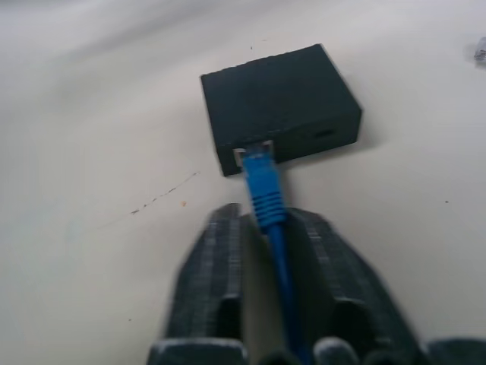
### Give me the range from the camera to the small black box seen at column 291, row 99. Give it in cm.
Approx. 11.1cm.

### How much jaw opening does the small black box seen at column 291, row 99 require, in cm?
Approx. 5.2cm.

